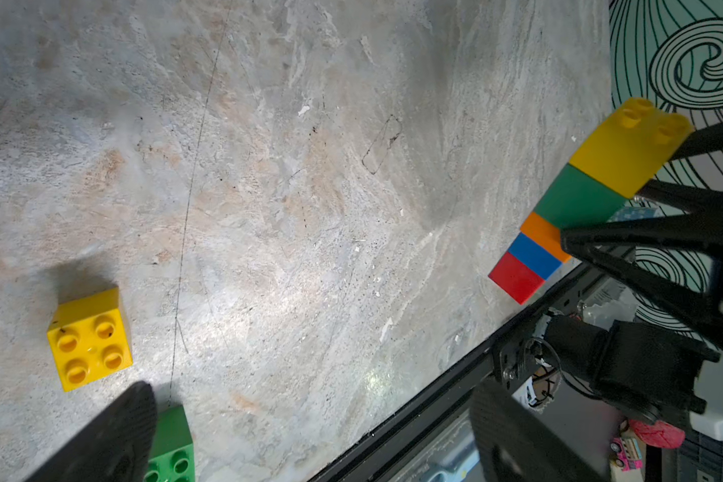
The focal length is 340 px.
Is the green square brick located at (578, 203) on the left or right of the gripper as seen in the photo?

right

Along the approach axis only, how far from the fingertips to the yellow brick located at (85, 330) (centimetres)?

6.4 cm

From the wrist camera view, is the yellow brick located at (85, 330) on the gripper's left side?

yes

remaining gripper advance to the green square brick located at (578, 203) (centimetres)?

11.2 cm

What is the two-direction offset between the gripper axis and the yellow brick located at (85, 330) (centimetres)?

11.6 cm to the left, then 4.5 cm down

